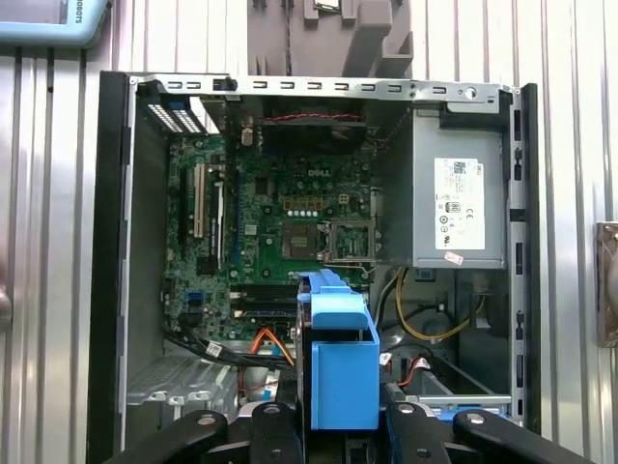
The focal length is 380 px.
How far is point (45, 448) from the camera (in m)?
0.458
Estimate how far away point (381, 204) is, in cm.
44.4
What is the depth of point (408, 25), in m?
0.491
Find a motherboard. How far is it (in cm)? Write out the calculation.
Pixel: (261, 213)
Opposite edges: (167, 229), (375, 241)
Size in the image = sqrt((375 - 167)**2 + (241 - 229)**2) = 208 px
True size ~ 24.6 cm
Depth = focal length * true size / size in the image = 380 * 24.6 / 208 = 44.9 cm
